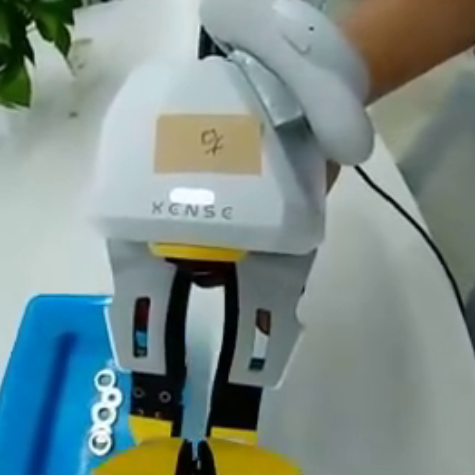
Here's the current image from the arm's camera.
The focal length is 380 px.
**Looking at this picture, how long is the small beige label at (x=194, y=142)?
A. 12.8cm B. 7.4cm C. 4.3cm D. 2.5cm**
D

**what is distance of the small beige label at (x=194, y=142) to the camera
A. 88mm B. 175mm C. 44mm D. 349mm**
A

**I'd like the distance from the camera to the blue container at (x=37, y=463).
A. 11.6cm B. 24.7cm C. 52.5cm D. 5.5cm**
B

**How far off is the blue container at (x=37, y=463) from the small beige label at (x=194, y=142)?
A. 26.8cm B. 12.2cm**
A

